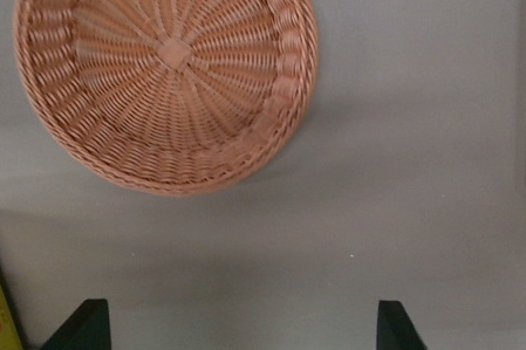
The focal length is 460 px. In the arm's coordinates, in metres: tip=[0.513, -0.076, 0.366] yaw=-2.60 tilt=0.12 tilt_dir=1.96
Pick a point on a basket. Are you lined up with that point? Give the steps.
Basket: pixel (166, 39)
Spot straight below the gripper: (273, 123)
Gap right in the image ~ -0.112 m
Gap up in the image ~ 0.085 m
Image right, in the arm's axes = (cos(yaw), sin(yaw)) = (cos(-2.60), sin(-2.60)) = (-0.857, -0.516)
Image up, in the arm's axes = (-sin(yaw), cos(yaw)) = (0.516, -0.857)
Move = gap right * image right + gap up * image up = -0.112 * (-0.857, -0.516) + 0.085 * (0.516, -0.857) = (0.140, -0.015) m
New position = tip + move = (0.513, -0.076) + (0.140, -0.015) = (0.653, -0.091) m
Length of the move = sqrt(0.140**2 + (-0.015)**2) = 0.141 m
Lined up (within 0.02 m)? 0.141 >= 0.02, so no
